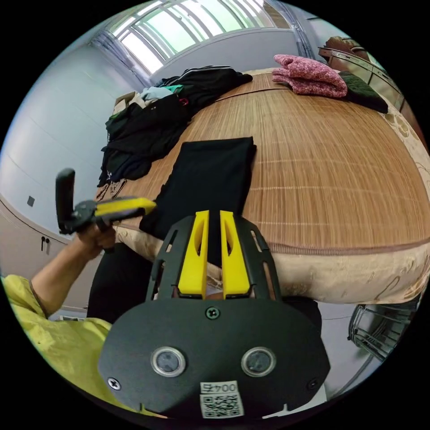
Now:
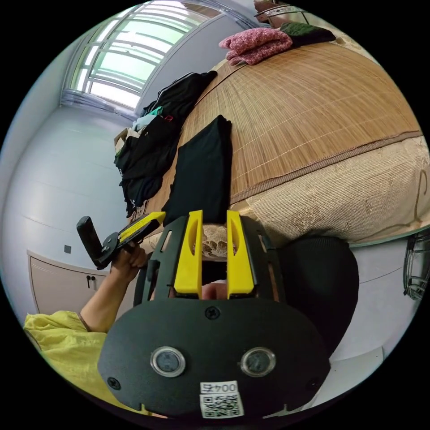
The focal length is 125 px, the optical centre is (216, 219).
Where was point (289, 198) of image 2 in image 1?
[292, 269]
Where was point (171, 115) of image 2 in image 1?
[187, 99]
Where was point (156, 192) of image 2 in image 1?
[139, 176]
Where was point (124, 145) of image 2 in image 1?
[124, 110]
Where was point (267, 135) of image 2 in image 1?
[293, 193]
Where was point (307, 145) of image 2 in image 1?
[327, 227]
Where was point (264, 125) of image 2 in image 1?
[294, 177]
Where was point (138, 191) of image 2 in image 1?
[119, 166]
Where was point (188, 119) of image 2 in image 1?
[202, 112]
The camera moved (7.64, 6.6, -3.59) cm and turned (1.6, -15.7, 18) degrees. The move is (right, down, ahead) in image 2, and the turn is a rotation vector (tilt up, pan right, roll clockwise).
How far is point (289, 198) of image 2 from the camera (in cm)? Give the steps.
In image 1: (292, 269)
Lens distortion: too large to triangulate
Depth by eye ~ 16.0 cm
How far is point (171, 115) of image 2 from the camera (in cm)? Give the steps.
In image 1: (187, 99)
Lens distortion: too large to triangulate
Depth by eye ~ 62.6 cm
